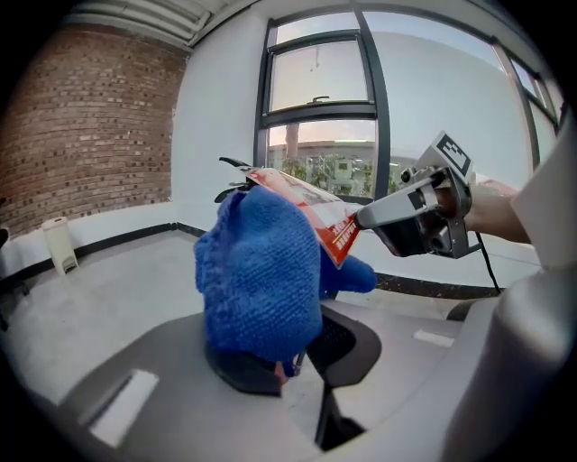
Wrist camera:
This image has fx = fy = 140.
Distance of the spot at (x=375, y=263) from the lens, in cm?
Answer: The depth is 59.8 cm.
Distance of the spot at (x=170, y=151) from the lens, in cm?
Answer: The depth is 120.9 cm.
Distance of the spot at (x=176, y=236) from the lens, in cm?
Answer: The depth is 118.1 cm.
Distance of the spot at (x=330, y=106) from the lens, in cm?
Answer: The depth is 73.4 cm.
Distance of the spot at (x=168, y=185) from the lens, in cm?
Answer: The depth is 129.5 cm.
Distance of the spot at (x=272, y=109) from the lens, in cm?
Answer: The depth is 93.2 cm.
In this image, is the spot at (x=203, y=187) over 44 cm away from the camera?
Answer: yes
